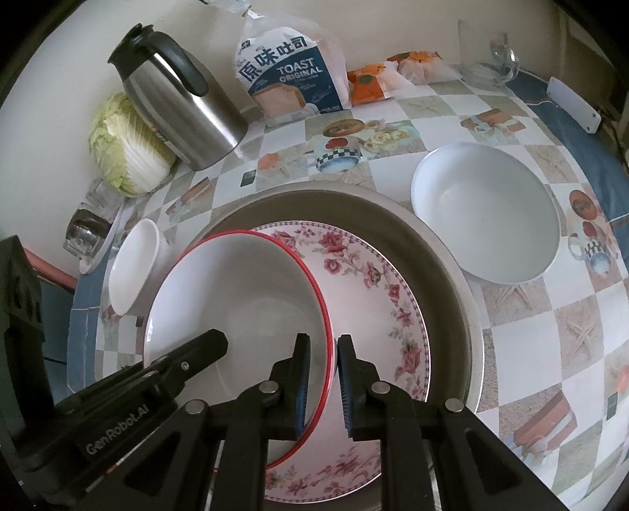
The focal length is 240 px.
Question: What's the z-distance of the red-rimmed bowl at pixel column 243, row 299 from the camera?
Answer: ~6.0 inches

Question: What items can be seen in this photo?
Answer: There are white bowls, a floral plate, a large metal basin, a steel jug, a cabbage, a bread bag, orange packets, a glass mug and a black gripper on or over a patterned tablecloth.

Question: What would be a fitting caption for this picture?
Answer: A black robotic gripper reaches over dishes in a metal basin on a kitchen table.

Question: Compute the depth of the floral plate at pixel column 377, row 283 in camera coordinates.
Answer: ~5.3 inches

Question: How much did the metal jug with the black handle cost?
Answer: The photo can't tell its price.

